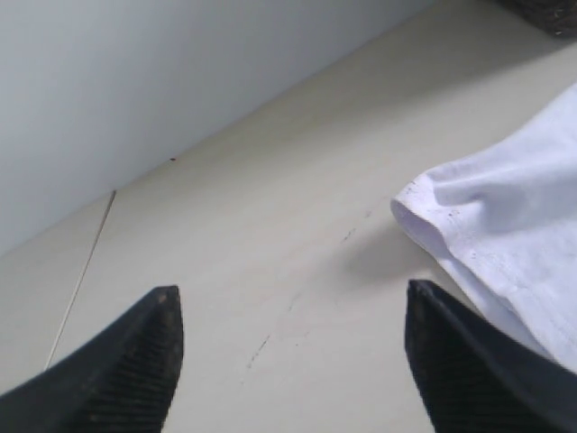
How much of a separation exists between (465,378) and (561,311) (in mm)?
201

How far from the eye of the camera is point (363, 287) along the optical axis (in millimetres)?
328

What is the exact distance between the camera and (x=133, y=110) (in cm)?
65.1

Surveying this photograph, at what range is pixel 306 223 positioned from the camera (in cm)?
41.6

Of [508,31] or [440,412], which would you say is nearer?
[440,412]

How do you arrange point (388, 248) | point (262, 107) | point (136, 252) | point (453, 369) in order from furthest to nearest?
point (262, 107), point (136, 252), point (388, 248), point (453, 369)

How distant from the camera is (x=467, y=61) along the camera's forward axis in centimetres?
47.0

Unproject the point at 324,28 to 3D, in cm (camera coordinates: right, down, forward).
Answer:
(5.1, -23.1, 61.2)

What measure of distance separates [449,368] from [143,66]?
607mm

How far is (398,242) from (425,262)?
30 millimetres

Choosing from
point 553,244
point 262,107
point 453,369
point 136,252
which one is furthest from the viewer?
point 262,107

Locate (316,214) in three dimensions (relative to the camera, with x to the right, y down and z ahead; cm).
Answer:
(2.8, 1.7, 41.8)

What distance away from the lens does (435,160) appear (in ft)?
1.264

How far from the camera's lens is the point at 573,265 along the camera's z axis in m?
0.260

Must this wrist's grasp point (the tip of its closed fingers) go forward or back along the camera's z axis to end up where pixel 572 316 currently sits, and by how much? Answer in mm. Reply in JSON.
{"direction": "forward", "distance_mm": 122}

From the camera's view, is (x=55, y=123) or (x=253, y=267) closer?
(x=253, y=267)

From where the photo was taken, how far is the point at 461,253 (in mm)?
305

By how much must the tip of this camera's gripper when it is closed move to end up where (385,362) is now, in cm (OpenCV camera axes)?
(6.0, 7.1, 15.9)

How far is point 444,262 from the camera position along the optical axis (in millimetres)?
308

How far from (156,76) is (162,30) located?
0.216ft

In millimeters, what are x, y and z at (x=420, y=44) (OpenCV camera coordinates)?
(165, -187, 552)

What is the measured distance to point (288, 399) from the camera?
0.295 metres

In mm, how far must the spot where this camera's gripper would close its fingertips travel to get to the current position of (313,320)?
220

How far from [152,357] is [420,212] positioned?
0.891ft

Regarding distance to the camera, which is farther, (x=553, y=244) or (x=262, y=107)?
(x=262, y=107)

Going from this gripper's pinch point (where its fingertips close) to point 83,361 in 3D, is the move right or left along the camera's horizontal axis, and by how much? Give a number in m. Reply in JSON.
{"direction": "left", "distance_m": 0.038}

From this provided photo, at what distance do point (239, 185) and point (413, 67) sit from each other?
0.247 meters
